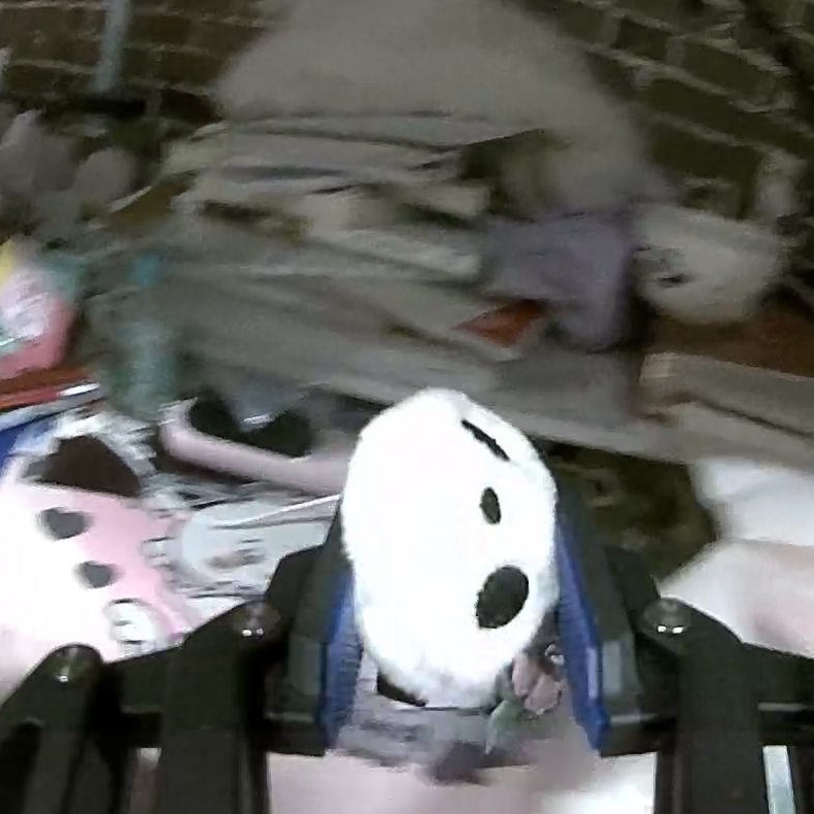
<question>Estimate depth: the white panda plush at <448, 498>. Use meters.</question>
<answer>0.099</answer>
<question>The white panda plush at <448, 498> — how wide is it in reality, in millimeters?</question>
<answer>33</answer>
